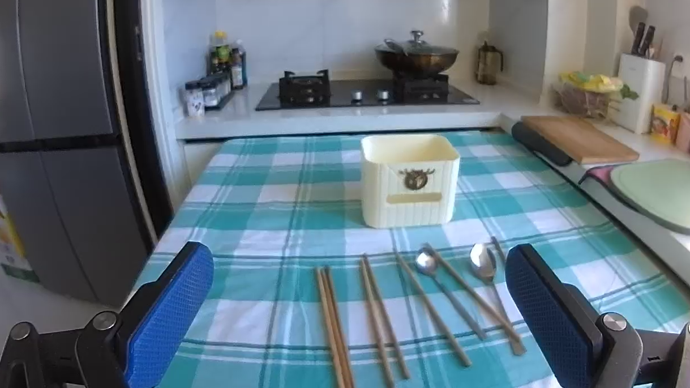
> Is the 100 millimeters finger gap too small to fit the box at 408,174? Answer in JSON.
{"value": true}
> The box at 408,174: which way does the fridge at 65,179 have to move to get there, right or left? Answer in JSON.
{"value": "right"}
> which way does the fridge at 65,179 need to move to get to the spoon at 427,263? left or right? Answer in JSON.
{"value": "right"}
> Seen from the camera, does the chopstick at 443,327 appear closer or farther than the fridge at 65,179? Answer in JSON.
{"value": "closer"}
> which way does the spoon at 427,263 move in the image to get to the box at 408,174, up or down? Answer in JSON.
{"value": "up"}
> In this wrist-camera image, is the chopstick at 443,327 farther from the camera than the box at 408,174 or closer to it? Answer in JSON.
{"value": "closer"}
> Consider the fridge at 65,179. Is the chopstick at 443,327 to its right or its left in the image? Answer in JSON.
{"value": "right"}
> Using the spoon at 427,263 as the baseline, is the fridge at 65,179 closer to the camera or farther from it? Answer in JSON.
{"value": "farther"}
